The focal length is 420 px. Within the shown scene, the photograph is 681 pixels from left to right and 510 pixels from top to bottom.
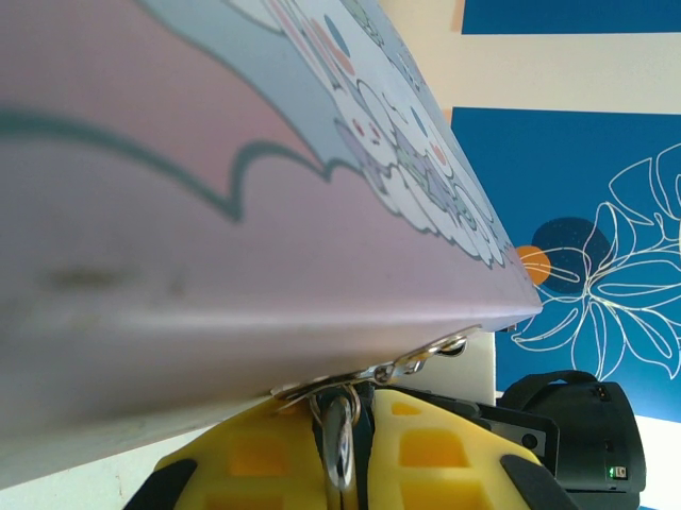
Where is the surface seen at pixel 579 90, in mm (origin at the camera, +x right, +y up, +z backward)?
(341, 234, -593)

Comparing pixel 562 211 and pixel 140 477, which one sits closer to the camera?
pixel 140 477

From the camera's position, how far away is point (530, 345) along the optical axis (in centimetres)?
60.6

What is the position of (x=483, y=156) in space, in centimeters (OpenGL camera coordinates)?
(21.3, 14.6, -62.3)

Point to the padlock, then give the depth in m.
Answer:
(342, 441), 0.065 m

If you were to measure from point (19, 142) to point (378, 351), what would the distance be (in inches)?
2.23

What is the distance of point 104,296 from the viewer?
3.4 cm

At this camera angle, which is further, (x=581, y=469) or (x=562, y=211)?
(x=562, y=211)

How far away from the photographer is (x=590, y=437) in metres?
0.218

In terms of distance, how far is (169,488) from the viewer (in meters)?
0.056

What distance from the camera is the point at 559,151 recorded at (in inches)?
23.58

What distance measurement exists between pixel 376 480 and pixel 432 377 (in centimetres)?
13.9

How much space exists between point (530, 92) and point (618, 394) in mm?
505

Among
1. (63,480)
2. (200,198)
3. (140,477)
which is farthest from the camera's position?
(140,477)

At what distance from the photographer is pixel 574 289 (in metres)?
0.592

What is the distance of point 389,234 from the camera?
0.243 ft

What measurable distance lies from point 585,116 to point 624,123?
0.166ft

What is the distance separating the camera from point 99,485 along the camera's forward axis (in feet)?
0.611
